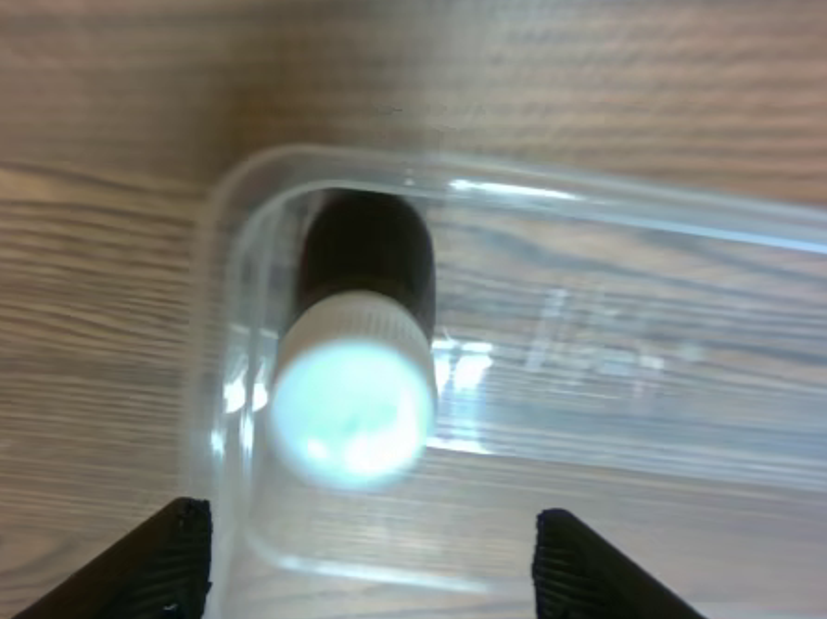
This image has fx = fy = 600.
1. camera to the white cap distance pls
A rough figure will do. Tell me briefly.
Along the camera's viewing axis, the white cap is 10 cm out.
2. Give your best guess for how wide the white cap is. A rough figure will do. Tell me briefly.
For the white cap, the width is 3 cm.
